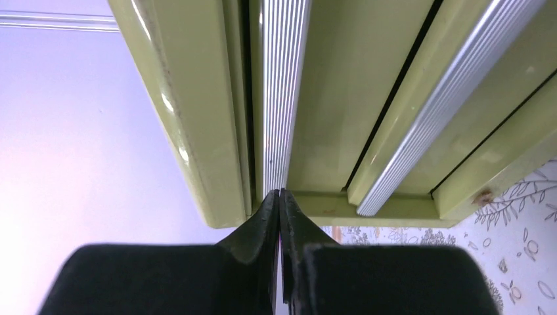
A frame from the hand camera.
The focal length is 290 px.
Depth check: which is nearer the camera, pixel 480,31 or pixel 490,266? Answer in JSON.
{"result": "pixel 480,31"}
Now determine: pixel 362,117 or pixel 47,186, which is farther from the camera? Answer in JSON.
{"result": "pixel 47,186"}
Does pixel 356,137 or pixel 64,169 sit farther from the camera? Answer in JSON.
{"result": "pixel 64,169"}
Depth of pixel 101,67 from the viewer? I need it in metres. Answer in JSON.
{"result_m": 0.705}
